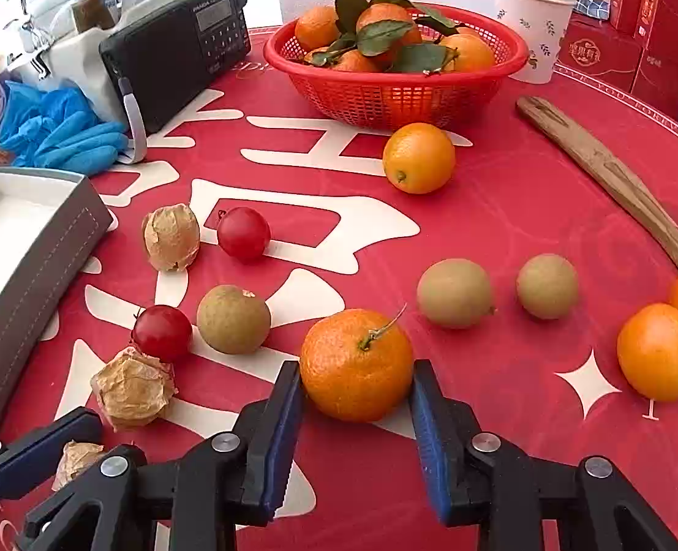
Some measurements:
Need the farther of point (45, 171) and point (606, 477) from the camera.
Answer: point (45, 171)
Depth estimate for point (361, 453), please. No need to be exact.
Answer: 0.11 meters
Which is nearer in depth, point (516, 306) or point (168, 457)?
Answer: point (168, 457)
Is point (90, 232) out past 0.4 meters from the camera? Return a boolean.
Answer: false
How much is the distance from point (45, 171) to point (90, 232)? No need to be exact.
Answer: 0.07 meters
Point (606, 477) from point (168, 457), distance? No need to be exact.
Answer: 0.14 meters
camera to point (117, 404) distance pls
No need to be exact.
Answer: 0.11 meters
